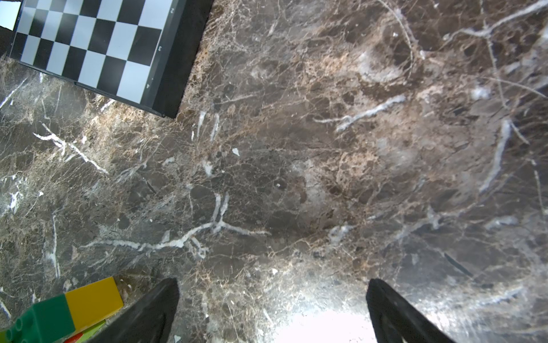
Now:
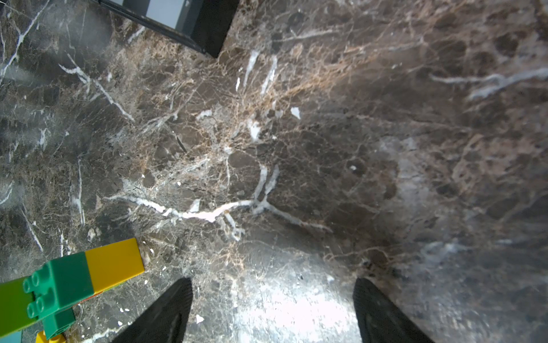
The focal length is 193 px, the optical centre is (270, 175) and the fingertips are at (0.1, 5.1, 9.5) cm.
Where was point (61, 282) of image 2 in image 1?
[44, 324]
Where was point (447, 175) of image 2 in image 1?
[333, 180]
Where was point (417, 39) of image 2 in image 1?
[302, 97]
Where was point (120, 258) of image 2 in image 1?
[100, 295]
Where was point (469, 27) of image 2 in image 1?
[328, 89]
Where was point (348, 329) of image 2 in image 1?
[292, 308]
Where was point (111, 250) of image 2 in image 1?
[90, 289]
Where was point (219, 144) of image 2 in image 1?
[182, 182]
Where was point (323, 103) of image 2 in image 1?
[253, 143]
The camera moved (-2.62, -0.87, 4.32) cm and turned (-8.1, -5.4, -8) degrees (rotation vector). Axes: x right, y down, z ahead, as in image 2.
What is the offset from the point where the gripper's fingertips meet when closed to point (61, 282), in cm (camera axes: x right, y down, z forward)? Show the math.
In image 1: (44, 324)
Lens distortion: small, but non-square pixels can throw off triangulation
Depth by eye ≈ 13.3 cm
Right of the camera ≈ -14.5 cm
Down from the camera ≈ 6.9 cm
Offset = (right, down, depth) − fingertips = (-14.5, 6.9, 13.3) − (0.1, 5.1, 9.5) = (-14.6, 1.8, 3.8) cm
Between the fingers? no
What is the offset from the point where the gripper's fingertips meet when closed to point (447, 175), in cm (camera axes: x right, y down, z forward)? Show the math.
In image 1: (333, 180)
Lens distortion: small
With the camera's turn undone = (333, 180) rotated by (8.1, 5.4, 8) degrees = (355, 163)
Disparity in x = 355 − 447 = -92 px
Pixels from centre = 355 − 270 = 85 px
Depth = (focal length × move right − pixels from centre × move ahead) / disparity = (193 × (-2.62) − 85 × 4.32) / (-92) = (-505.66 − 367.2) / (-92) = -872.86 / (-92) = 9.5 cm
Right of the camera = (x − centre x) × depth / focal length = (447 − 270) × 9.5 / 193 = 8.7 cm
Down from the camera = (y − centre y) × depth / focal length = (175 − 175) × 9.5 / 193 = 0.0 cm
Offset = (right, down, depth) − fingertips = (8.7, 0.0, 9.5) − (0.1, 5.1, 9.5) = (8.6, -5.1, 0.0) cm
Between the fingers? no
